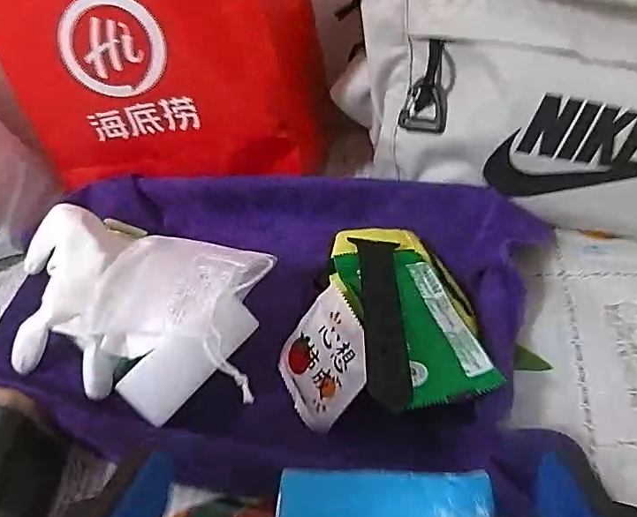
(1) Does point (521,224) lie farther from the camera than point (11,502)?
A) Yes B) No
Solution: A) Yes
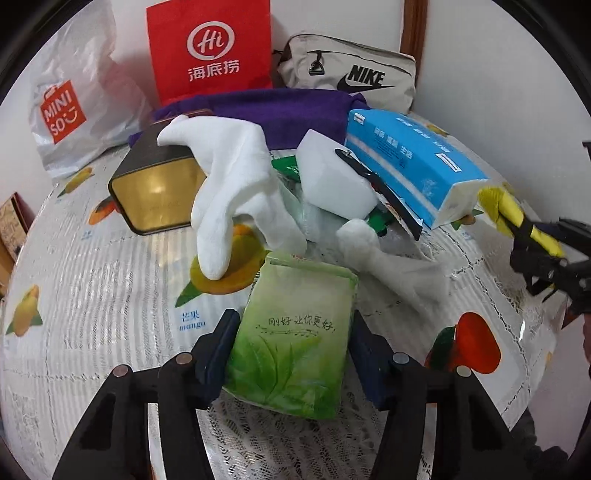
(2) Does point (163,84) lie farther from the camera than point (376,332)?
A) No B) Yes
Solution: B) Yes
